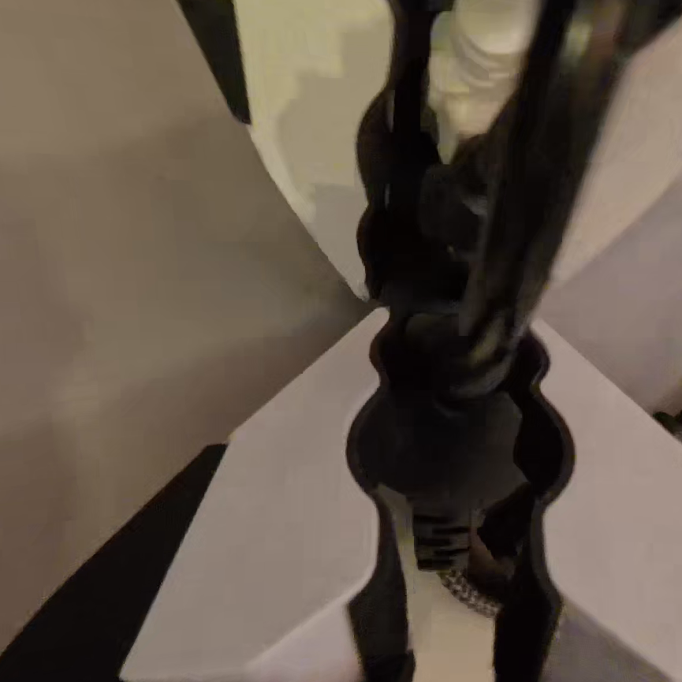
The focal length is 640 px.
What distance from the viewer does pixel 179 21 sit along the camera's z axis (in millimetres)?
185

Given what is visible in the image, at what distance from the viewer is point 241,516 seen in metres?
0.084

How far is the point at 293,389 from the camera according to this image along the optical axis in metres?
0.109

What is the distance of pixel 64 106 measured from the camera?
0.190 metres

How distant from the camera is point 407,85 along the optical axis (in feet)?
0.439

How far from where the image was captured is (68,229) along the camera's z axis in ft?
0.628

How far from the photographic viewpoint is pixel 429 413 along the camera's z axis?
0.125m
